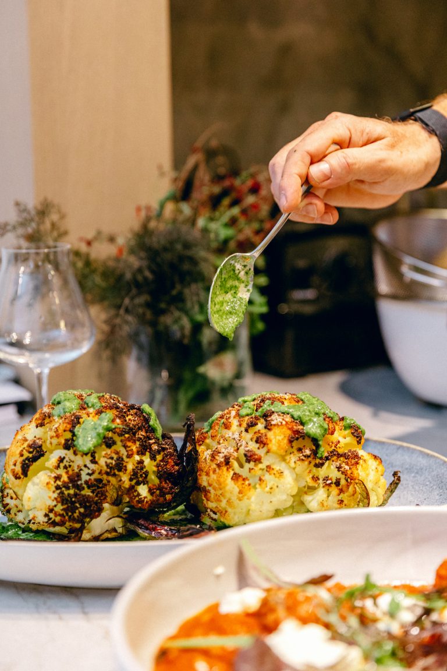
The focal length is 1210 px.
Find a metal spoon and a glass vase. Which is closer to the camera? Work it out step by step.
Metal spoon: pixel (237, 282), depth: about 87.9 cm
Glass vase: pixel (189, 373), depth: about 111.9 cm
Depths: 87.9 < 111.9
Answer: metal spoon
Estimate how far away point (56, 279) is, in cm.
95.7
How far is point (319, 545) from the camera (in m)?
0.683
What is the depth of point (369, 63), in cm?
163.7
